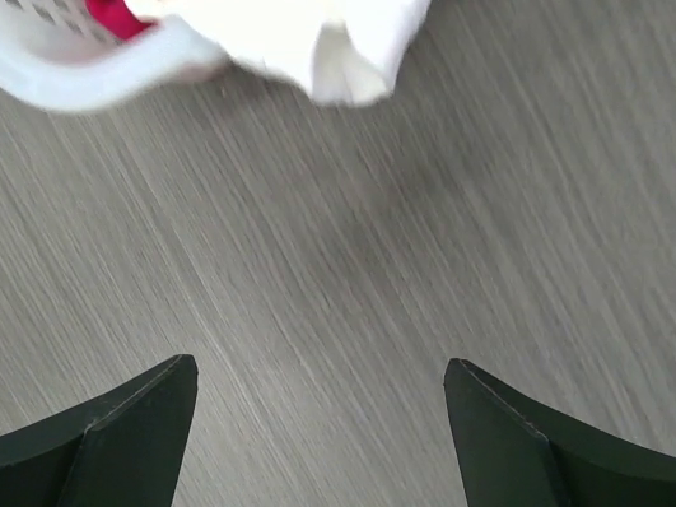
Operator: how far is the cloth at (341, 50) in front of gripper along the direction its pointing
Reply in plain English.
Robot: About 2.3 in along the axis.
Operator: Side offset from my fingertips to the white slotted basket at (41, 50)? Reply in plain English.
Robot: About 3.6 in left, I think.
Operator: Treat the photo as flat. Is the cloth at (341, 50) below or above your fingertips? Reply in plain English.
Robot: In the photo, the cloth at (341, 50) is above the fingertips.
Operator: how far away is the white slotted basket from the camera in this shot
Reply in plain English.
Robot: The depth is 6.3 in.
